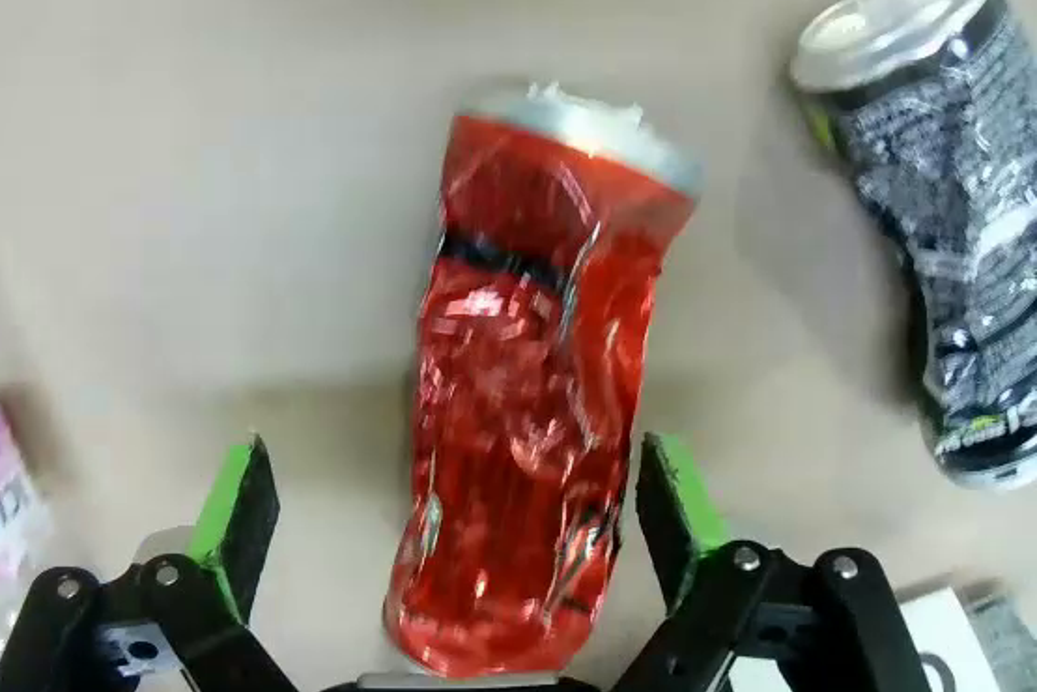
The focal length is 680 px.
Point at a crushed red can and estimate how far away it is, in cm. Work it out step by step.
Location: (537, 388)
Edge pixels: (415, 367), (638, 404)
Size in the image = sqrt((638 - 415)^2 + (404 - 367)^2) = 226 px
True size: about 4.5 cm
Depth = focal length * true size / size in the image = 680 * 4.5 / 226 = 13.5 cm
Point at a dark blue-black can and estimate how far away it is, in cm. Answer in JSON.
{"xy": [942, 268], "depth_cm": 12.8}
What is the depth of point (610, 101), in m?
0.148
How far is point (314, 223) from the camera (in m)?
0.154
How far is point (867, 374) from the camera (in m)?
0.169
